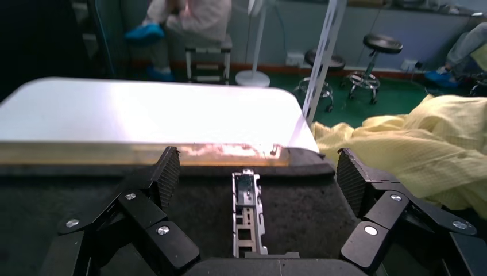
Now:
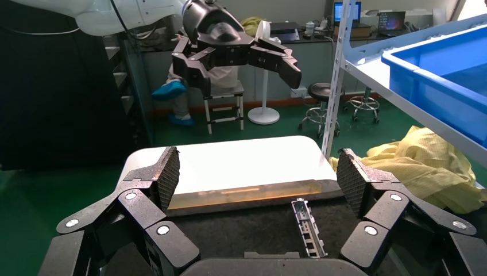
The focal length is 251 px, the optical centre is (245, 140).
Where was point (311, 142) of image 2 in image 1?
[291, 99]
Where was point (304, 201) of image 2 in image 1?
[254, 175]
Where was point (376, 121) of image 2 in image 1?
[373, 101]
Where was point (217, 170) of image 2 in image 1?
[145, 117]
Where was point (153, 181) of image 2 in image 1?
on the gripper
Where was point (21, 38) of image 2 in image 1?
out of view
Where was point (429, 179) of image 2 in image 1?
[453, 165]
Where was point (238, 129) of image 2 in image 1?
hidden
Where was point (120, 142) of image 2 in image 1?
hidden
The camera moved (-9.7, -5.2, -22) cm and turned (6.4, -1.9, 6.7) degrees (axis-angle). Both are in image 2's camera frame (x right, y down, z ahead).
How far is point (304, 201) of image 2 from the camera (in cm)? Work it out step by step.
In image 1: (254, 175)
Lens distortion: small
Without the rotation = (254, 175) rotated by (-6.4, 1.9, -6.7) degrees = (268, 202)
Disparity in x = 268 − 304 = -36 px
Pixels from centre = 268 − 245 = 23 px
Depth = (focal length × move right − pixels from centre × move ahead) / disparity = (251 × (-9.7) − 23 × (-22)) / (-36) = (-2434.7 − (-506)) / (-36) = -1928.7 / (-36) = 53.6 cm
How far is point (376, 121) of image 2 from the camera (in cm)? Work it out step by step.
In image 1: (373, 101)
Lens distortion: small
Without the rotation = (373, 101) rotated by (-6.4, 1.9, -6.7) degrees = (378, 114)
Disparity in y = 114 − 121 = -7 px, too small to triangulate
Depth ≈ 258.7 cm
